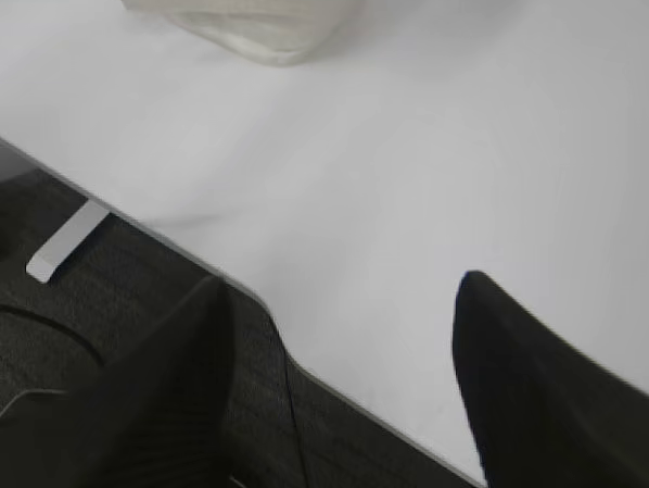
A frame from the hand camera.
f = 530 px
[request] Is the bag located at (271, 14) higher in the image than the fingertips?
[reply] yes
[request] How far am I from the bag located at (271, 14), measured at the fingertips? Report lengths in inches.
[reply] 12.9 in
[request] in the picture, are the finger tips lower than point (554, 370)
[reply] no
